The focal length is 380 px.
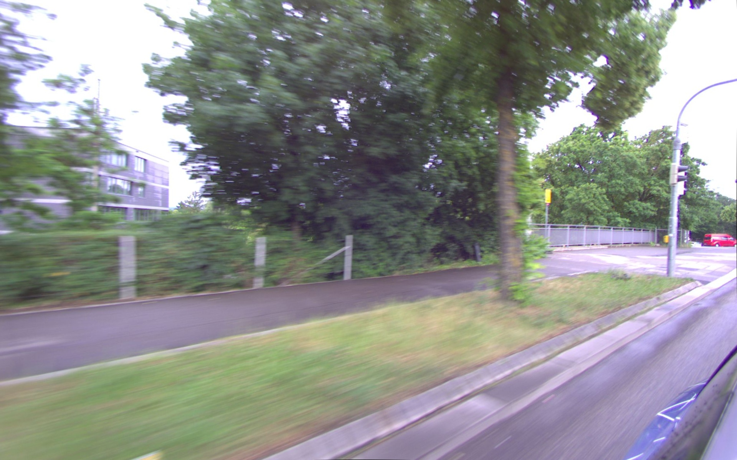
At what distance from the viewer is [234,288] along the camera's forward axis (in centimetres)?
821

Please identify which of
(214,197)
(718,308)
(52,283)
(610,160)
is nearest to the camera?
(52,283)

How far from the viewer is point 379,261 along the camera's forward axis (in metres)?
10.7

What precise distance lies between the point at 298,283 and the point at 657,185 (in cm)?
3413

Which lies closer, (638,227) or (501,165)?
(501,165)

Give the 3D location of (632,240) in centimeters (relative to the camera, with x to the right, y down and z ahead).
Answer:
(1957, 101, 2770)

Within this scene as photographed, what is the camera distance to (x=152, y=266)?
23.5ft

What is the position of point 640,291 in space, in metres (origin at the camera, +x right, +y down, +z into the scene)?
(5.55, 1.27, 7.63)

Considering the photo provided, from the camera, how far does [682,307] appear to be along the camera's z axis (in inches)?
279

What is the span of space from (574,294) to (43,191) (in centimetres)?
1781

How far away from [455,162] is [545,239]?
9185mm

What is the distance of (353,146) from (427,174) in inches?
90.1

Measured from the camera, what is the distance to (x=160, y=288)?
24.2 feet

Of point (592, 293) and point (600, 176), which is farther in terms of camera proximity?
point (600, 176)

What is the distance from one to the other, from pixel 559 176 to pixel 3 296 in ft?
122

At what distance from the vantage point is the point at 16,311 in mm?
5730

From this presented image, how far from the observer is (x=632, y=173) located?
32323 millimetres

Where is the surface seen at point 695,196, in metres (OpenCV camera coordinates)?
(27.73, -2.37, 31.86)

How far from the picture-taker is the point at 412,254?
11086 mm

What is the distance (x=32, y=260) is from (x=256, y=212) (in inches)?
202

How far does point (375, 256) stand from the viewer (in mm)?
10683

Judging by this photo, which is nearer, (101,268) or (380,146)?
(101,268)

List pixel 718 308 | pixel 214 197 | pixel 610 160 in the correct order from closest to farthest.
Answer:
pixel 718 308 → pixel 214 197 → pixel 610 160
